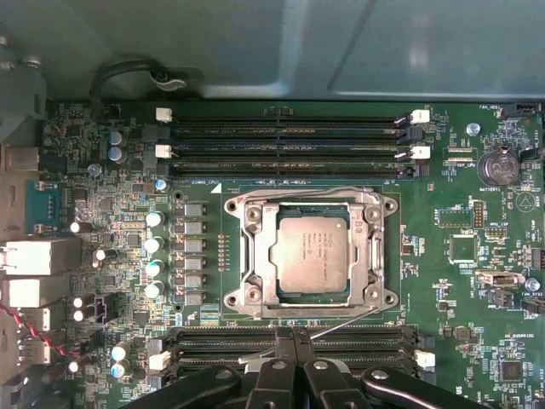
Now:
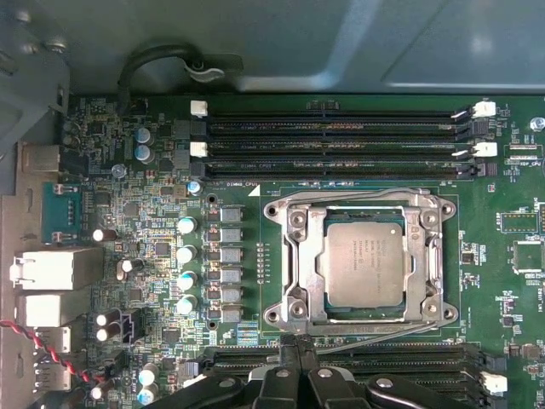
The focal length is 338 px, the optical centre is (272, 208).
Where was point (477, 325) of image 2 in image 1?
[415, 310]
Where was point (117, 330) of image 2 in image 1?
[92, 311]
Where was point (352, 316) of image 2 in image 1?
[303, 301]
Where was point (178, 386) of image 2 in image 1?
[147, 362]
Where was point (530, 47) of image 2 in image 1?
[448, 64]
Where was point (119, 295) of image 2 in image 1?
[95, 281]
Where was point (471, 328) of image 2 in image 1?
[410, 312]
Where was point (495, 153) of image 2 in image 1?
[428, 156]
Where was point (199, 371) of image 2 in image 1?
[164, 348]
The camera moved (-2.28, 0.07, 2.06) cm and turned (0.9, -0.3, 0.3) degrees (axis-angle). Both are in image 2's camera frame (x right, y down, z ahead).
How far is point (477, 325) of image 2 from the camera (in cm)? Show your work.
In image 1: (415, 310)
Lens distortion: small
Without the rotation = (415, 310) rotated by (-0.9, 0.3, -0.3) degrees = (418, 315)
Parallax in x = 418 - 477 = -59 px
Pixels from centre = 418 - 272 = 146 px
Depth = (focal length · move right - pixels from centre · move ahead) / parallax = (338 · (-2.28) - 146 · 2.06) / (-59) = (-770.64 - 300.76) / (-59) = -1071.4 / (-59) = 18.2 cm
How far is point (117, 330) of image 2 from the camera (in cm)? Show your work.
In image 1: (92, 311)
Lens distortion: small
Without the rotation = (92, 311) rotated by (-0.9, 0.3, -0.3) degrees = (94, 317)
Parallax in x = 94 - 117 = -23 px
Pixels from centre = 94 - 272 = -178 px
Depth = (focal length · move right - pixels from centre · move ahead) / parallax = (338 · (-2.28) - (-178) · 2.06) / (-23) = (-770.64 - (-366.68)) / (-23) = -403.96 / (-23) = 17.6 cm
